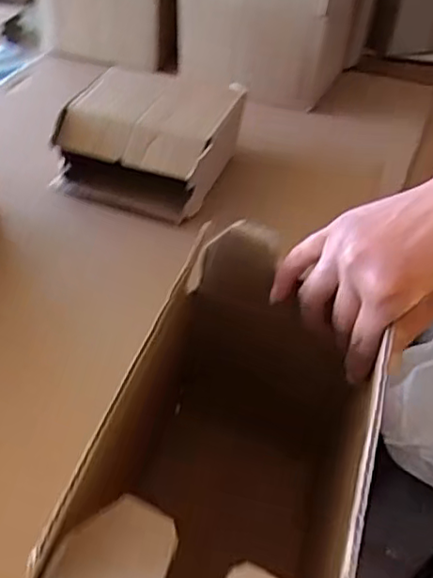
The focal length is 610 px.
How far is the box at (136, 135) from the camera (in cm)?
79.9
